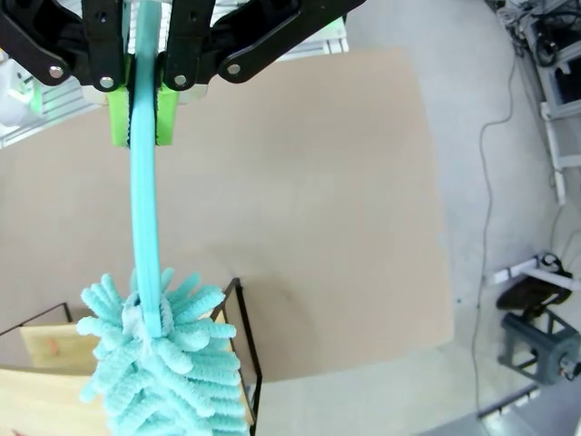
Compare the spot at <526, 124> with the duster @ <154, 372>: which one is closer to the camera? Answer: duster @ <154, 372>
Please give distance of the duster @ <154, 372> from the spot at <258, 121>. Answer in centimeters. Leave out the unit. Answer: 51.2
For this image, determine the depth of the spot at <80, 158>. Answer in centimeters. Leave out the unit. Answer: 59.9
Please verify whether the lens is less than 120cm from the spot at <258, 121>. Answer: Yes.
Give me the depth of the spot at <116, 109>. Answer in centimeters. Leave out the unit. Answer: 10.9
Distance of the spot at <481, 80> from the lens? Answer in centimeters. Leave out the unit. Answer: 151.8
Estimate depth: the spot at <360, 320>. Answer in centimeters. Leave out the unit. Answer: 59.0
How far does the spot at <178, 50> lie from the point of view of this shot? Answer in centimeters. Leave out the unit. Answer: 8.8
